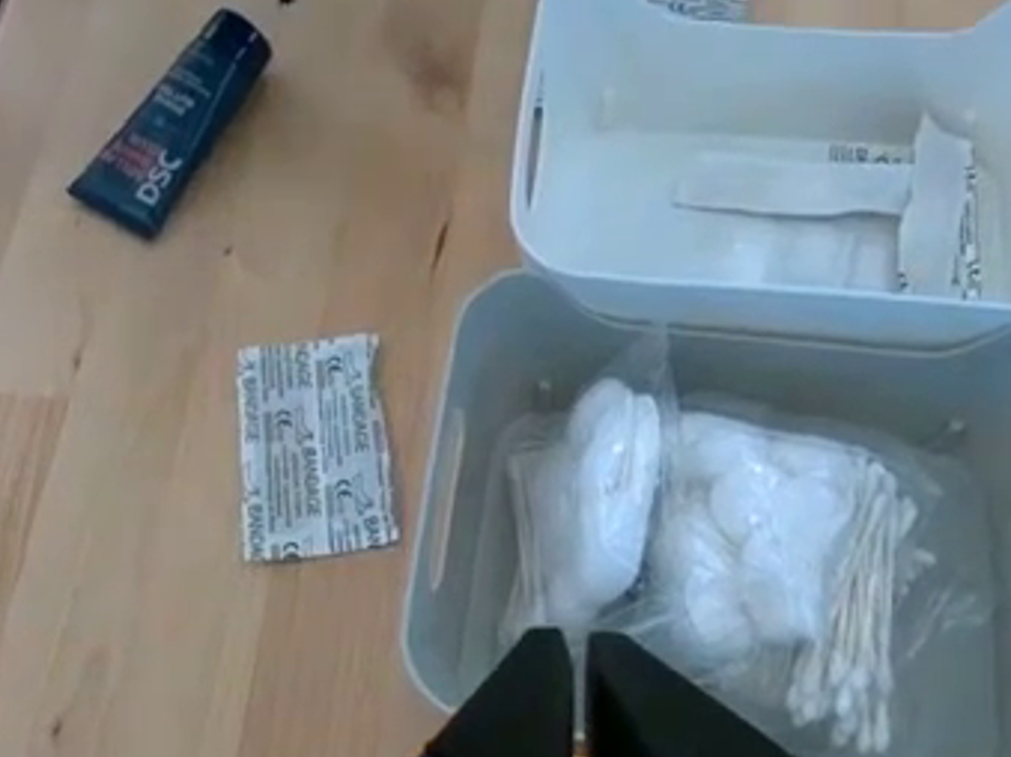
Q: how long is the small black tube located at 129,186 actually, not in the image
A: 10.3 centimetres
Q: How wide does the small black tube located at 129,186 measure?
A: 3.4 centimetres
